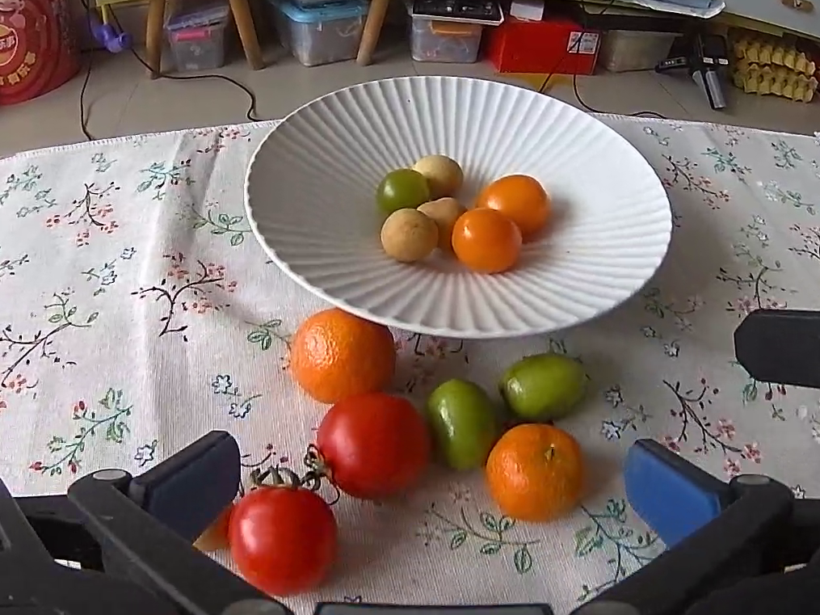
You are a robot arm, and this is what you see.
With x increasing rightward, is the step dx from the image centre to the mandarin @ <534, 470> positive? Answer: yes
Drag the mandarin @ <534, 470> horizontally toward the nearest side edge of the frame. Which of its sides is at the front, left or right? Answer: right
